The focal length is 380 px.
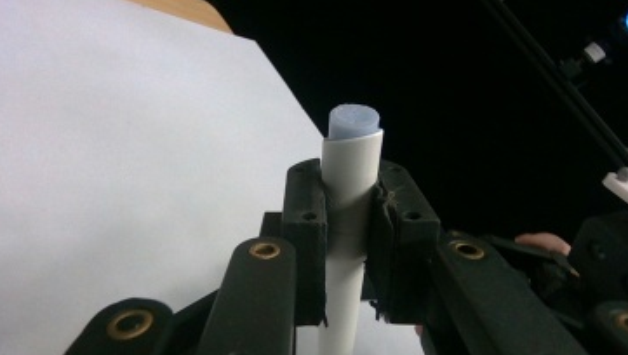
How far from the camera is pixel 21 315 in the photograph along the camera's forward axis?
0.505 ft

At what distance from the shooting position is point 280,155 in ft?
1.34

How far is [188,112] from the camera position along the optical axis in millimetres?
328

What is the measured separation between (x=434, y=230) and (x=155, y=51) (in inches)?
13.55

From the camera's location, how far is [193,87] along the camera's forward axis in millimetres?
357

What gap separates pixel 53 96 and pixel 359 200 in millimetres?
229

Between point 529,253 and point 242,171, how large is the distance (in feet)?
0.75

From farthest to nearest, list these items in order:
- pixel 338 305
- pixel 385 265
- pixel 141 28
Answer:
pixel 141 28 > pixel 338 305 > pixel 385 265

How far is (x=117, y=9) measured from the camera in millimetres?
339

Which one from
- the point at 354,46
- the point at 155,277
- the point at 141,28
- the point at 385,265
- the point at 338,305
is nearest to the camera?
the point at 385,265

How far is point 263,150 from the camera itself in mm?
387

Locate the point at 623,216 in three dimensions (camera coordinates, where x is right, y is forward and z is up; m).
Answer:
(0.137, 0.168, -0.017)

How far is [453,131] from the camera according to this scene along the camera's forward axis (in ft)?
3.49

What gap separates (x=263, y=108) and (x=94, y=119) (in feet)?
0.72

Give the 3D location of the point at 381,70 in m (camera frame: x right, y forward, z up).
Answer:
(0.200, 1.124, 0.317)

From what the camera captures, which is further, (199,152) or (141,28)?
(141,28)

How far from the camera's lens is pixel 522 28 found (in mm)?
968

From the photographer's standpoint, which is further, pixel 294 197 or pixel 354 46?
pixel 354 46

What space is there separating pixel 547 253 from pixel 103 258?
23.4cm

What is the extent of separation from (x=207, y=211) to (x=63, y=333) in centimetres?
12.5

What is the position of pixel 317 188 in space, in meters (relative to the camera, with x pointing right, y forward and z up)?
(0.001, 0.089, -0.003)

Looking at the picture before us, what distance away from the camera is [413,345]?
379 millimetres
